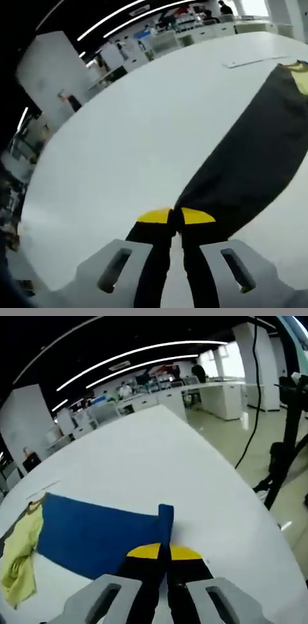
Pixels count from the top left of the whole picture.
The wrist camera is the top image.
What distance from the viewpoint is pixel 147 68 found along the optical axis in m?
0.700

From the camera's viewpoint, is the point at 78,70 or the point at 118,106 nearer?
the point at 118,106

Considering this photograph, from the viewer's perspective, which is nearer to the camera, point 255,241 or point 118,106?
point 255,241

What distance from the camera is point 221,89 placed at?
0.255 m

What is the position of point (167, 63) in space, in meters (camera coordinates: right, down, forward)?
(0.051, -0.469, 0.590)

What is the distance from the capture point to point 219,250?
2.03 inches

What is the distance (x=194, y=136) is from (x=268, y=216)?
163mm

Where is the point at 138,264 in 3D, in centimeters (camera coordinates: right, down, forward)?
(-1.0, 5.1, 4.8)

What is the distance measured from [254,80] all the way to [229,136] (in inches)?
7.65

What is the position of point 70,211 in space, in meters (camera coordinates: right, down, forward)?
(-0.218, 0.143, 0.275)

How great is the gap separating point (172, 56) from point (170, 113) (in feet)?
1.926

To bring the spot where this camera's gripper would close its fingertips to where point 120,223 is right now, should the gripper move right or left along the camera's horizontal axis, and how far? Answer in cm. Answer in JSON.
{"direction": "left", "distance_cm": 7.2}

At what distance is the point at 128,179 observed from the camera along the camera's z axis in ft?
0.769

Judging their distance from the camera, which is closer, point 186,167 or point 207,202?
point 207,202

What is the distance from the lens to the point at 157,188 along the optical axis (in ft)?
0.633

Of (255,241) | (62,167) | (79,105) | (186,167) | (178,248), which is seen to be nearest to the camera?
(255,241)

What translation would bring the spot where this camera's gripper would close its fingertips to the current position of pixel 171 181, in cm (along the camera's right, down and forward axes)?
(0.7, -0.9, 6.4)

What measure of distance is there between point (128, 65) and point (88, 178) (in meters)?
2.161

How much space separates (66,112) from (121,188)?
4.742 feet

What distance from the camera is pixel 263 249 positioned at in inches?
3.05

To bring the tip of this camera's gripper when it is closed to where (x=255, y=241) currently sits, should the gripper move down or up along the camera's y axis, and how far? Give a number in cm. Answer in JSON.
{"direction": "down", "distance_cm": 4.5}

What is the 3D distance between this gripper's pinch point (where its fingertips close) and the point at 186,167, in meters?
0.076

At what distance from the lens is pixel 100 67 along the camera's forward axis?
194.7cm

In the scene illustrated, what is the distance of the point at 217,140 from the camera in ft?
0.614

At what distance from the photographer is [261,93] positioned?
188 mm

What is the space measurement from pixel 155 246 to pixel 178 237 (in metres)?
0.089

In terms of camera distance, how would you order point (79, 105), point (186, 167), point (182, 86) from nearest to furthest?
point (186, 167) → point (182, 86) → point (79, 105)
